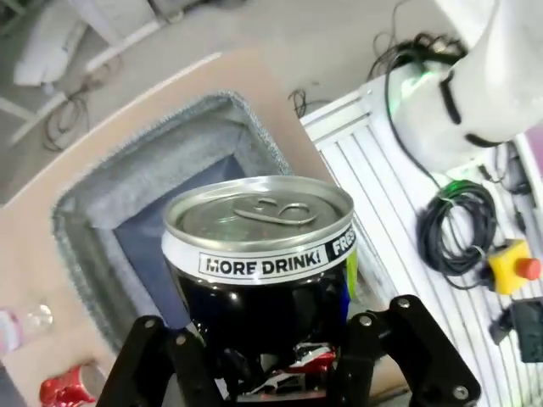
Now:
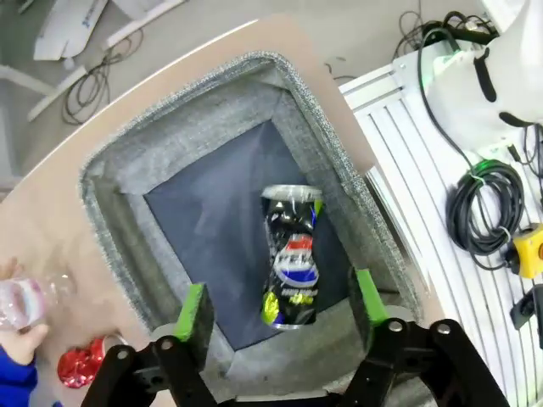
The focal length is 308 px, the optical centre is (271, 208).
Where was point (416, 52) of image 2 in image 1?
[383, 77]
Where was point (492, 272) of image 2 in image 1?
[467, 291]
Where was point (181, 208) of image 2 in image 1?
[148, 242]
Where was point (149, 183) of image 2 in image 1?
[118, 218]
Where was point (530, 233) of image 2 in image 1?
[504, 250]
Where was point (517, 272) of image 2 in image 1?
[494, 289]
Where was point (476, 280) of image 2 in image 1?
[451, 300]
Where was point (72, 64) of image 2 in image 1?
[52, 89]
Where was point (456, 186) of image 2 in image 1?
[425, 209]
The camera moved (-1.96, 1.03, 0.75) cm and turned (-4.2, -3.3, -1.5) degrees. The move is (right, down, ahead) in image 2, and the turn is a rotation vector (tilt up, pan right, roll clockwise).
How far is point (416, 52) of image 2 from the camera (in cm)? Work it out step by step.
In image 1: (383, 77)
Lens distortion: too large to triangulate
Depth ≈ 42.1 cm
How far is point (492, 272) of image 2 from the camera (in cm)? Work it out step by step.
In image 1: (467, 291)
Lens distortion: too large to triangulate
Depth ≈ 43.6 cm
